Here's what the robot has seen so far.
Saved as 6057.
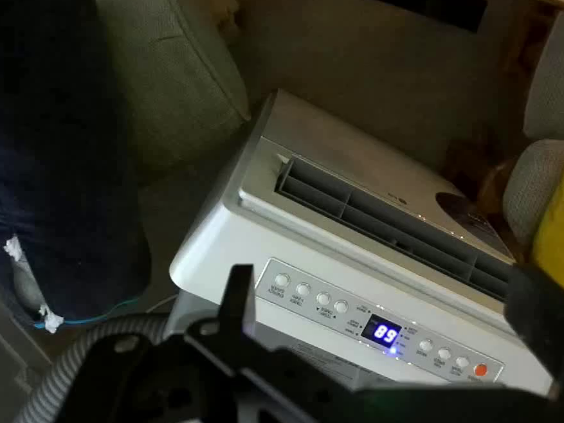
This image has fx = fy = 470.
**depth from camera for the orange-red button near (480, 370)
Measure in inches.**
Close to 21.7 inches.

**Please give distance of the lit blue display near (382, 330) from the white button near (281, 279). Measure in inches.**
Roughly 5.2 inches in a straight line.

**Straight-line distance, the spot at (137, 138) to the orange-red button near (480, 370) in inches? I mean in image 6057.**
roughly 19.9 inches

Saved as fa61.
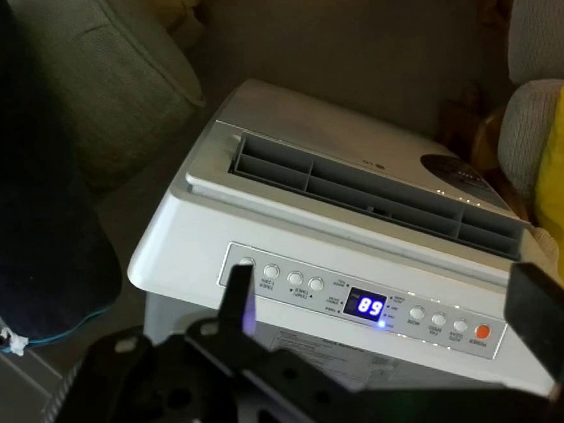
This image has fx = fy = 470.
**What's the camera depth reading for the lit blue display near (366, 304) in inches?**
Its depth is about 19.3 inches.

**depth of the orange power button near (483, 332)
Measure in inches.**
19.7 inches from the camera.

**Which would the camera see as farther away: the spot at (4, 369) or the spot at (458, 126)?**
The farther one is the spot at (4, 369).

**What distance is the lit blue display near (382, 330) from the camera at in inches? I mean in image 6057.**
It's roughly 21.0 inches from the lens.

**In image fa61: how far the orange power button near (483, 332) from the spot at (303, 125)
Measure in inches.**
My estimate is 15.4 inches.

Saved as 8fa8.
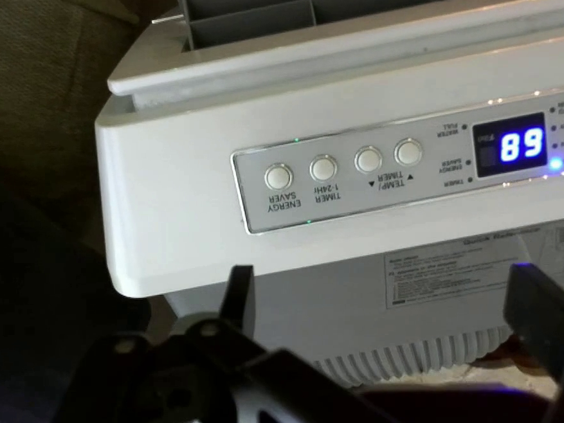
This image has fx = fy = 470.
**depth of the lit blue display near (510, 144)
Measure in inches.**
The depth is 10.2 inches.

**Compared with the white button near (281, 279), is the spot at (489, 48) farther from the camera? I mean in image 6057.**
yep

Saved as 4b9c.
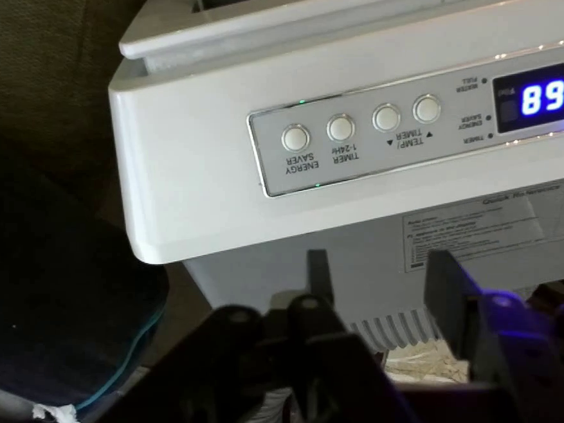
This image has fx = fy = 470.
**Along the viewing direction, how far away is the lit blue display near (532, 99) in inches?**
Somewhere near 10.0 inches.

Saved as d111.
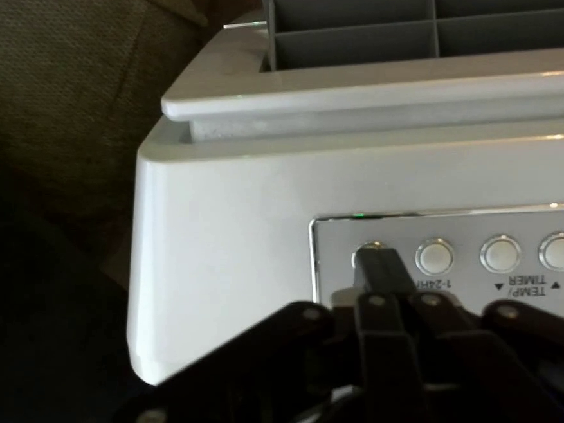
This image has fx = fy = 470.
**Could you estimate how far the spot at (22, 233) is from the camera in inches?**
Looks like 11.0 inches.

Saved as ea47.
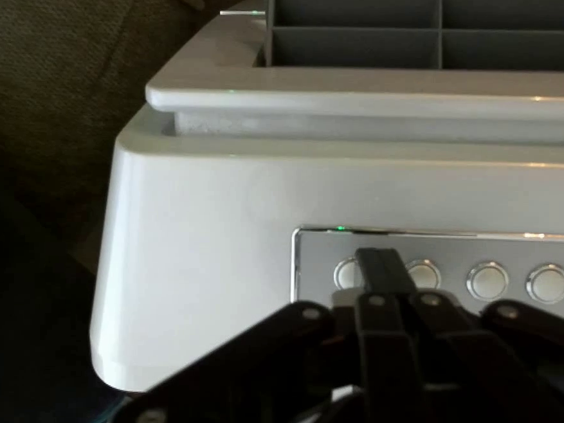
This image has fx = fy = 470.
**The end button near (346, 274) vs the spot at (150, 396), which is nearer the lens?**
Should be the spot at (150, 396).

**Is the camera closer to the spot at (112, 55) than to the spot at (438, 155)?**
nope

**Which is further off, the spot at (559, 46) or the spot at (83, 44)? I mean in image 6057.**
Probably the spot at (559, 46).

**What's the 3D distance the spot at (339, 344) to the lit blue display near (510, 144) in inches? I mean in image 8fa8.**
Roughly 7.6 inches.

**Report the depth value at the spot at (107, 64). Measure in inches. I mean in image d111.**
The depth is 12.7 inches.

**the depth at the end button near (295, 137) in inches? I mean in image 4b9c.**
Somewhere near 10.3 inches.

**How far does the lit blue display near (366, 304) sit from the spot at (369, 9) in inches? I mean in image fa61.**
Just about 34.3 inches.

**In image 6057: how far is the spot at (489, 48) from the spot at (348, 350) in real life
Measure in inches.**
approx 38.0 inches

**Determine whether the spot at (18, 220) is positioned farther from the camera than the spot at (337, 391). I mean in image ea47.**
yep

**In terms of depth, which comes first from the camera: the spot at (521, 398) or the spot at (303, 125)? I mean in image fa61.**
The spot at (521, 398) is nearer the lens.

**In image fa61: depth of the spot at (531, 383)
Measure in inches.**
The spot at (531, 383) sits about 20.1 inches away.

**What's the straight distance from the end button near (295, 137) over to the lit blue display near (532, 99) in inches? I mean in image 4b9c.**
Looks like 5.1 inches.

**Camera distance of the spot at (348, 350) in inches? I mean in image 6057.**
About 21.1 inches.

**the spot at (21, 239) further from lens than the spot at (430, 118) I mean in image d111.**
yep

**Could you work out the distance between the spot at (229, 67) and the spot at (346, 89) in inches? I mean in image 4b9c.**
Around 2.5 inches, point to point.

